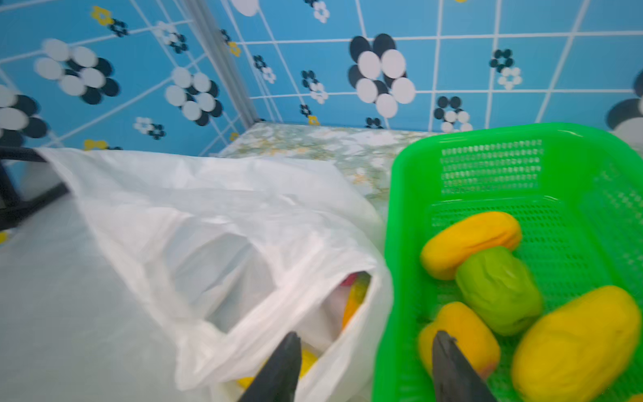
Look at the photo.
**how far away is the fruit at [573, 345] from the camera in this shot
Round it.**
~8 inches

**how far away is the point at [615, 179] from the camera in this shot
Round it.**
~10 inches

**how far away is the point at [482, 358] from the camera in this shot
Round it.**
~8 inches

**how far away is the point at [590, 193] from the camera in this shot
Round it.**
~11 inches

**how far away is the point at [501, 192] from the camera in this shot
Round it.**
~15 inches

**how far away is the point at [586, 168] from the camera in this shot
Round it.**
~11 inches

